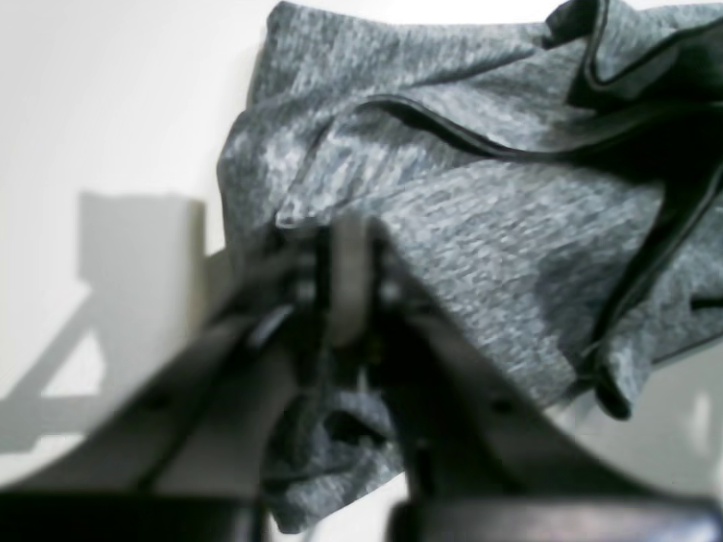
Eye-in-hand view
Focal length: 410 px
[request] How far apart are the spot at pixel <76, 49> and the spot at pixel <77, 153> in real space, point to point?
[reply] ~3.9 centimetres
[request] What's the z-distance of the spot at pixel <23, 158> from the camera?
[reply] ~13.6 centimetres
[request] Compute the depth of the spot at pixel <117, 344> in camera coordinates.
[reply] ~13.7 centimetres
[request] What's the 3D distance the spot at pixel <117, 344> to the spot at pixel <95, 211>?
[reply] ~4.7 centimetres
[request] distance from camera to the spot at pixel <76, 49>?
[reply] ~14.3 centimetres
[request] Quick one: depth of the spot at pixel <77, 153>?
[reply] ~14.0 centimetres
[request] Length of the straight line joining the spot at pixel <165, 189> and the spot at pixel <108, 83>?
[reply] ~4.4 centimetres
